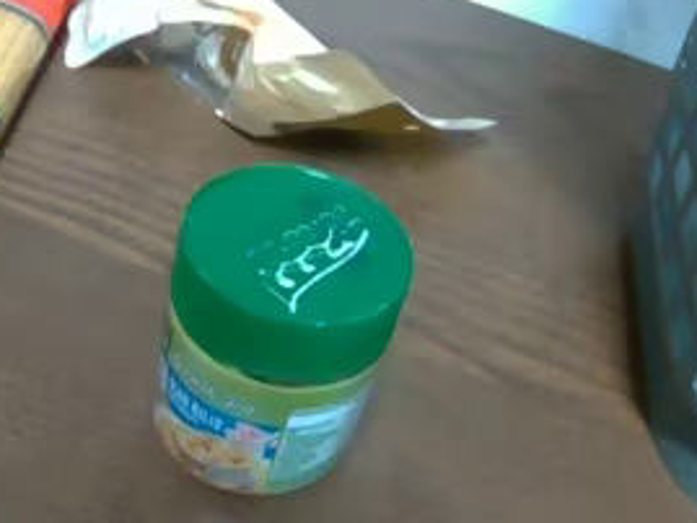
> Passing an item from the spot of the pale wrapper to the spot of the green-lidded jar, which image direction does it move: right or left?
Right
> If this photo were rotated 90 degrees clockwise, would the green-lidded jar be above or below the pale wrapper?
Below
> To drag a selection box from the center of the pale wrapper to the center of the green-lidded jar in top-origin pixel coordinates, would the y displacement be positive or negative?
Positive
> A robot ignoring depth compares the image sizes of the green-lidded jar and the pale wrapper. Would it underestimate or overestimate the true size of the pale wrapper relative to the green-lidded jar?
Underestimate
